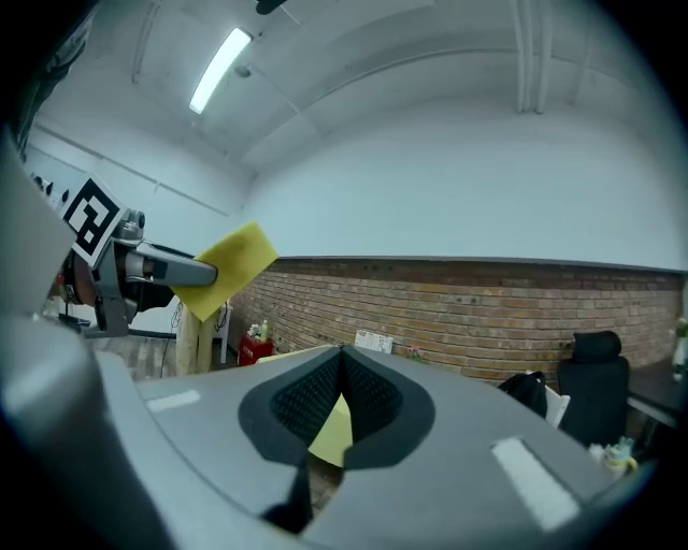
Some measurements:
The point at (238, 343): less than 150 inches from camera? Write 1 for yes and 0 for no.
1
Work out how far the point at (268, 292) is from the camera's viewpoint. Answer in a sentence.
The camera is separated from the point at (268, 292) by 1768 millimetres.
